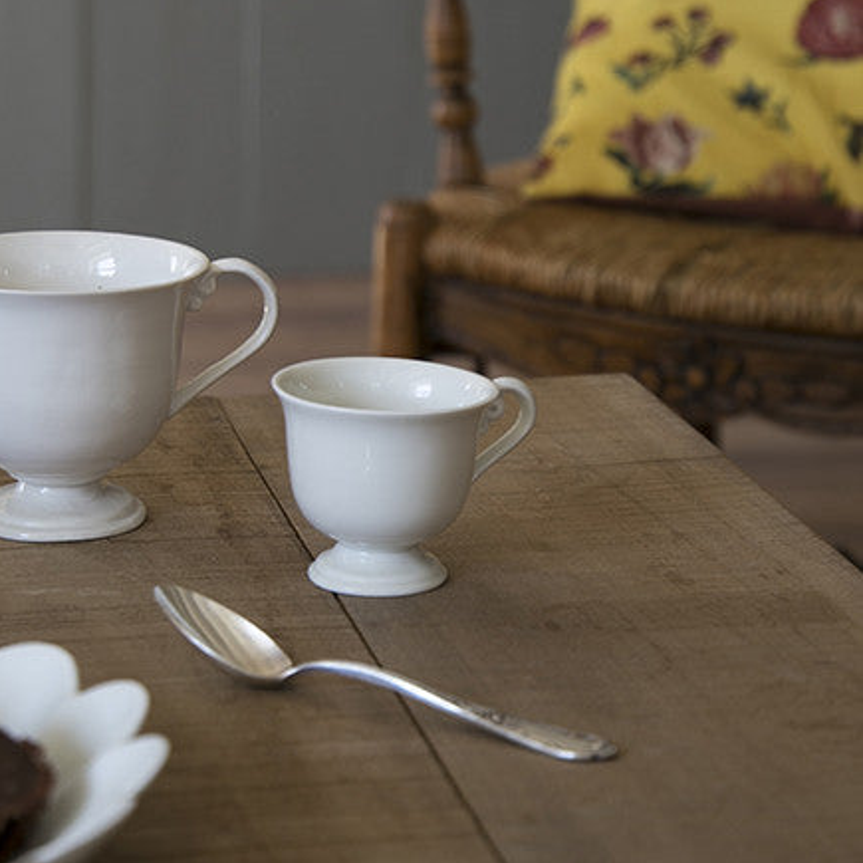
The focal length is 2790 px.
Query: Work out how far the teacup pedestal foot at (58,512) is from the camera's viewpoint. Answer in centimeters. Answer in a sentence.
Result: From where the picture was taken, the teacup pedestal foot at (58,512) is about 91 centimeters away.
Query: What does the spoon handle at (477,713) measure lengthwise? Answer in centimeters. Answer in a sentence.
Result: The maximum extent of the spoon handle at (477,713) is roughly 9 centimeters.
Query: Now determine: the spoon handle at (477,713) or the large white teacup at (68,364), which is farther from the camera? Answer in a sentence.
Result: Of the spoon handle at (477,713) and the large white teacup at (68,364), the camera is farther from the large white teacup.
